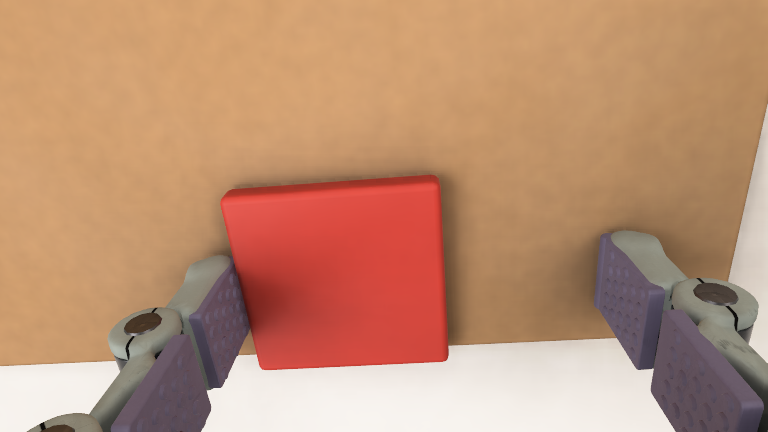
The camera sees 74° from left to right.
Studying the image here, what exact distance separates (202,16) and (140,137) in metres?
0.035

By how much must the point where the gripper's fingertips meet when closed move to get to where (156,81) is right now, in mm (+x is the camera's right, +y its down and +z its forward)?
(-64, -52, -15)

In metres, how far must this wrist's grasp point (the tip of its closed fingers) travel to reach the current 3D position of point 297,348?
0.039

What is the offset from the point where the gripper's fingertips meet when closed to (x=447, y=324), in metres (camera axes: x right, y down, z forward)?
(0.009, 0.012, 0.011)

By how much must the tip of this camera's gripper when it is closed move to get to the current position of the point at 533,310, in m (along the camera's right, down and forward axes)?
(0.033, 0.007, 0.008)

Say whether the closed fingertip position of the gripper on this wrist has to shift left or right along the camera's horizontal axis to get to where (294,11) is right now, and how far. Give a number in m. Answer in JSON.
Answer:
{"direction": "left", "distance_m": 0.029}

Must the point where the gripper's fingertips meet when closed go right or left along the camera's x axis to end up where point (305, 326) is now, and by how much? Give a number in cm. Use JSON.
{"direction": "left", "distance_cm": 3.1}

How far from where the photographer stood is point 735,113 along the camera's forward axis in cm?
12.1

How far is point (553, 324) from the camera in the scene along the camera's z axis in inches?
5.82

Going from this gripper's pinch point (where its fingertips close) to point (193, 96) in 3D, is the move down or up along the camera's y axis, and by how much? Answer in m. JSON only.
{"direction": "up", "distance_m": 0.048}

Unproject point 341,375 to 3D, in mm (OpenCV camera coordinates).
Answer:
(-14, 51, 164)

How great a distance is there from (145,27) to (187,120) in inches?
0.88

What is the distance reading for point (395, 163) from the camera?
0.129m

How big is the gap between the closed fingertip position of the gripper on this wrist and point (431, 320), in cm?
0.9

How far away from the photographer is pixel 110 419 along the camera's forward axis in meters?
0.095

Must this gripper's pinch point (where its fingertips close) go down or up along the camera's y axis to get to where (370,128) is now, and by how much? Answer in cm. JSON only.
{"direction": "up", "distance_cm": 4.1}

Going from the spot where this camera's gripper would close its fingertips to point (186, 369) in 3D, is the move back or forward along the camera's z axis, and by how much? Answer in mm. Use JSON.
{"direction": "back", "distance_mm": 30}

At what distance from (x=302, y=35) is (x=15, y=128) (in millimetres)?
77

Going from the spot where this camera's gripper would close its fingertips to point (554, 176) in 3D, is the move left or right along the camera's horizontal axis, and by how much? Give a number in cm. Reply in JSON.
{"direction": "right", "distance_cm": 3.4}

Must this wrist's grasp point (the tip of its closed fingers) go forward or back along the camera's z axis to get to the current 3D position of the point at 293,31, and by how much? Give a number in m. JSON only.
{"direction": "back", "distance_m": 0.021}
